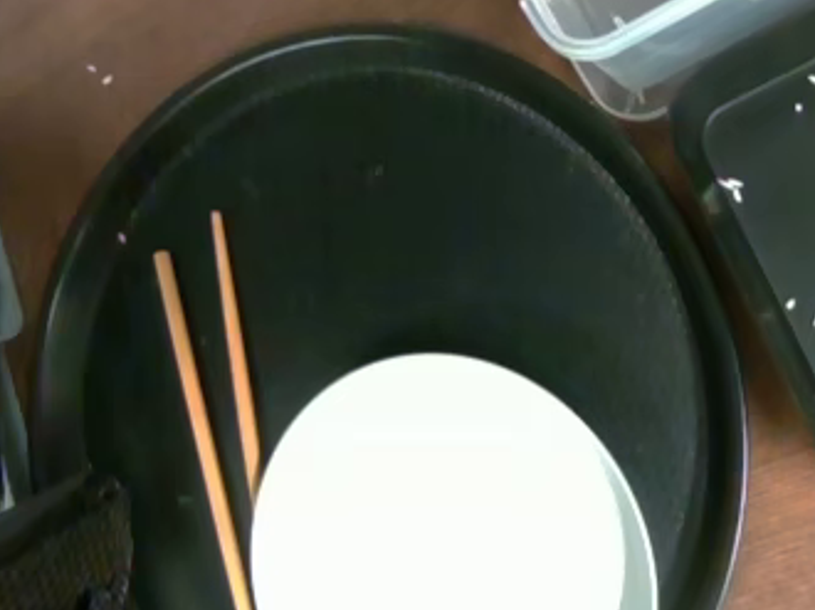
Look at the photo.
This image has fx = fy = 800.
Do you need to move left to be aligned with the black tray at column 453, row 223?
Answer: yes
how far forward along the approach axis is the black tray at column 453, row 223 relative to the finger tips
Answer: 26.3 centimeters from the fingertips.
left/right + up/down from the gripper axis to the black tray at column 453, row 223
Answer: It's 2.5 centimeters left and 8.2 centimeters down in the gripper's frame.
